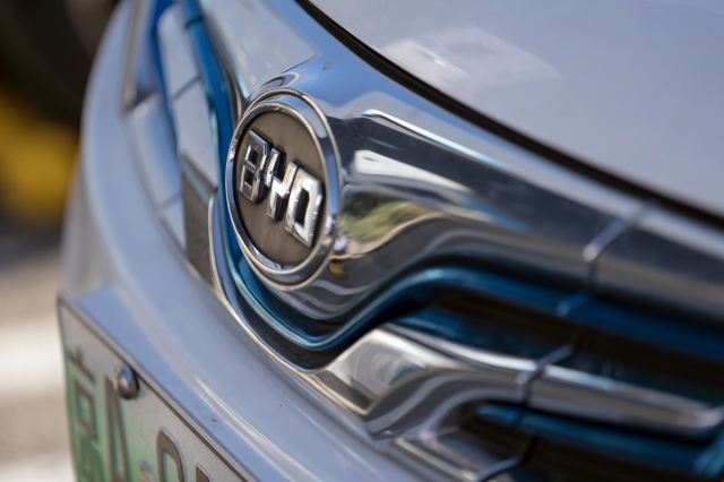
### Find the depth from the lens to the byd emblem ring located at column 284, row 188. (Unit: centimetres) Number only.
68.6

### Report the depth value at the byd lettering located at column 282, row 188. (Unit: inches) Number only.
27.1

